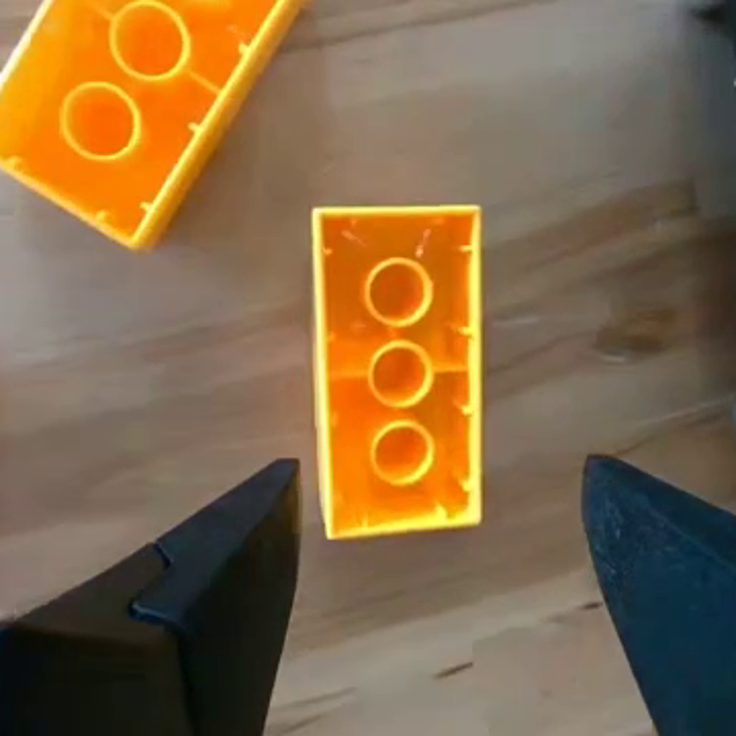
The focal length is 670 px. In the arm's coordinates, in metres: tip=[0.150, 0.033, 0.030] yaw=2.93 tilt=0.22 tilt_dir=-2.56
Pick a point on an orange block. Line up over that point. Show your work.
Orange block: pixel (399, 340)
Spot straight below the gripper: (417, 440)
Gap right in the image ≈ -0.003 m
Gap up in the image ≈ 0.020 m
Image right, in the arm's axes = (cos(yaw), sin(yaw)) = (cos(2.93), sin(2.93)) = (-0.978, 0.210)
Image up, in the arm's axes = (-sin(yaw), cos(yaw)) = (-0.210, -0.978)
Move = gap right * image right + gap up * image up = -0.003 * (-0.978, 0.210) + 0.020 * (-0.210, -0.978) = (-0.001, -0.020) m
Goal = tip + move = (0.150, 0.033) + (-0.001, -0.020) = (0.149, 0.013) m
Length of the move = sqrt((-0.001)^2 + (-0.020)^2) = 0.02002 m
Lined up before moving (within 0.02 m)? 0.02002 >= 0.02, so no
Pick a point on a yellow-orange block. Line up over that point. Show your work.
Yellow-orange block: pixel (103, 115)
Spot straight below the gripper: (417, 440)
Gap right in the image ≈ -0.056 m
Gap up in the image ≈ 0.060 m
Image right, in the arm's axes = (cos(yaw), sin(yaw)) = (cos(2.93), sin(2.93)) = (-0.978, 0.210)
Image up, in the arm's axes = (-sin(yaw), cos(yaw)) = (-0.210, -0.978)
Move = gap right * image right + gap up * image up = -0.056 * (-0.978, 0.210) + 0.060 * (-0.210, -0.978) = (0.042, -0.070) m
Goal = tip + move = (0.150, 0.033) + (0.042, -0.070) = (0.192, -0.037) m
Length of the move = sqrt(0.042^2 + (-0.070)^2) = 0.082 m
Lined up before moving (within 0.02 m)? 0.082 >= 0.02, so no
